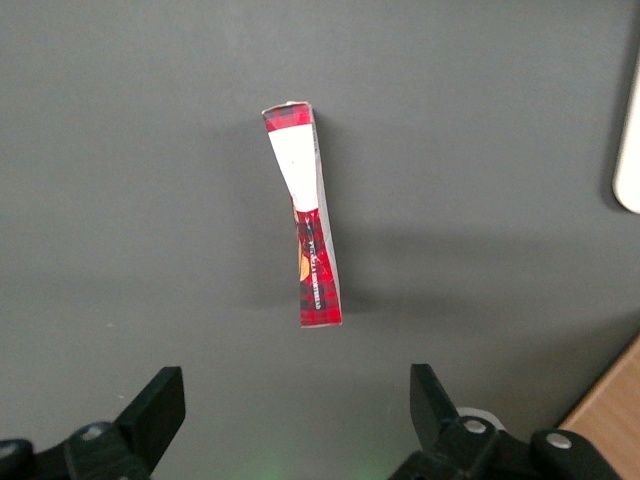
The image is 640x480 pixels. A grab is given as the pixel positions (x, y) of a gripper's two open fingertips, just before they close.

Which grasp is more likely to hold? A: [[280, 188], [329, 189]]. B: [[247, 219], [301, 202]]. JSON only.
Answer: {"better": "A", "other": "finger_hits_object"}

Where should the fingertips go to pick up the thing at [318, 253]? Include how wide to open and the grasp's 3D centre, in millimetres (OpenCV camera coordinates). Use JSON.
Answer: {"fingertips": [[287, 218], [333, 211]], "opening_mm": 47, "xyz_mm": [-13, -30, 389]}

